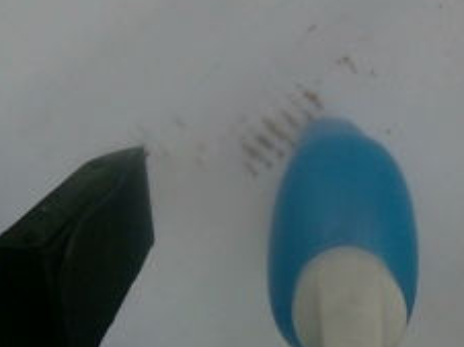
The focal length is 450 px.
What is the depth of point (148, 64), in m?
0.312
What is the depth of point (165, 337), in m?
0.330
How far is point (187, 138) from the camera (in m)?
0.315
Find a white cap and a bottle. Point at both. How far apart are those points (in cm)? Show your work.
White cap: pixel (348, 302), depth ~ 12.0 cm
Bottle: pixel (341, 247), depth ~ 13.6 cm
Offset in the image plane ~ 1.1 cm
Depth offset = 13.6 - 12.0 = 1.6 cm
Straight-line distance = sqrt(offset in the image plane**2 + depth offset**2) = sqrt(1.1**2 + 1.6**2) = 1.9 cm
